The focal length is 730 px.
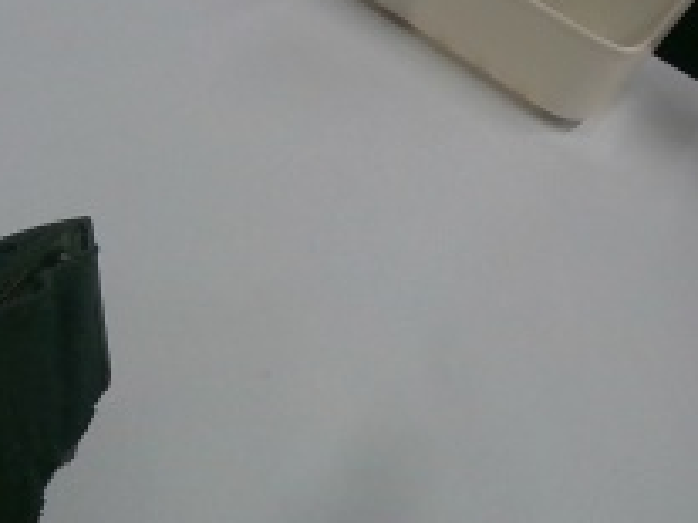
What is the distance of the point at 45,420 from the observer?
7.9cm

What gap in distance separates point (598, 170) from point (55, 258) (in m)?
0.316

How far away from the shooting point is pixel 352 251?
25.1 centimetres

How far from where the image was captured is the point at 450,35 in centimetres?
37.5

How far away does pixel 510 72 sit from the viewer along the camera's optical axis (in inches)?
14.40

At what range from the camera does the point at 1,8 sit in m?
0.282

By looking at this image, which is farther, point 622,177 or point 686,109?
point 686,109

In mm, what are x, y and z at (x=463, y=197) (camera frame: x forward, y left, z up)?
(297, -47, 26)

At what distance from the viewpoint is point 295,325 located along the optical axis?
0.219 metres

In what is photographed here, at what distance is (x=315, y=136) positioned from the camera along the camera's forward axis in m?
0.292

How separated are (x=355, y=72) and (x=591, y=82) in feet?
0.380

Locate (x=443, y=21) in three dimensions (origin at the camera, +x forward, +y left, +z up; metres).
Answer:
(0.372, -0.049, 0.124)

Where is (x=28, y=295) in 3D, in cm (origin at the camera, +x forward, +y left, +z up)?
(7.6, 3.2, -0.3)

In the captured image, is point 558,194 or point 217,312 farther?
point 558,194

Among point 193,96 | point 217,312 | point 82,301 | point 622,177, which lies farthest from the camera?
point 622,177

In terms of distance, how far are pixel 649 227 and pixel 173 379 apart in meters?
0.234

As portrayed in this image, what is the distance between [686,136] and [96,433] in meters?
0.375

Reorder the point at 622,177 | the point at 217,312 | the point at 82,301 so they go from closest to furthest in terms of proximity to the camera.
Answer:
1. the point at 82,301
2. the point at 217,312
3. the point at 622,177

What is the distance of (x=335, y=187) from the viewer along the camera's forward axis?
0.897 ft

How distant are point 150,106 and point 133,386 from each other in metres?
0.122

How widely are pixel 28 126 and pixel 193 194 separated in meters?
0.057

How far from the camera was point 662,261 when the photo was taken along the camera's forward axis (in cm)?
31.4
